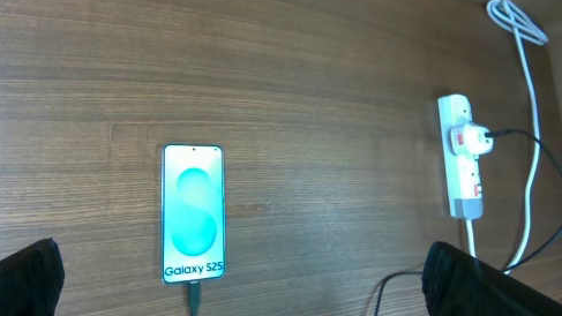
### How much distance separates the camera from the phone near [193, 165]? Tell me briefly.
Approximately 41.7 centimeters.

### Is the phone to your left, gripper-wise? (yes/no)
Yes.

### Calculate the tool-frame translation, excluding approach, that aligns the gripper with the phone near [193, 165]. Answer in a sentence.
Move 6.2 centimeters to the left and 14.9 centimeters down.

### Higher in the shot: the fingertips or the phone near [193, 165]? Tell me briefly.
The phone near [193, 165] is higher in the shot.

